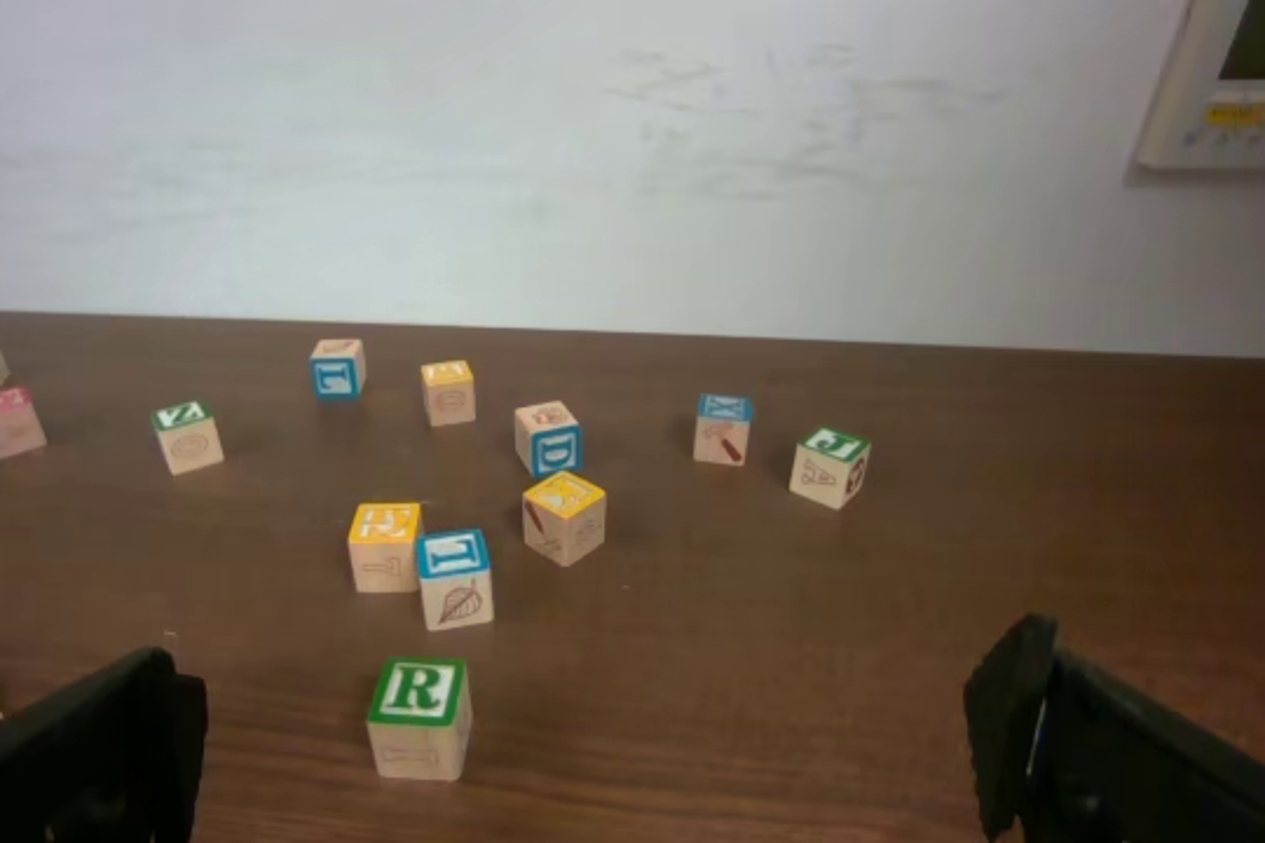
(1) Which direction should a lid resting on the small cube at (832, 455) be shifted in the image to cover the green-bordered cube at (181, 422) instead, left or right?
Solution: left
(2) If a text caption were centered exactly between the green-bordered cube at (181, 422) and the small cube at (832, 455), on which side of the caption would the small cube at (832, 455) be: right or left?
Solution: right
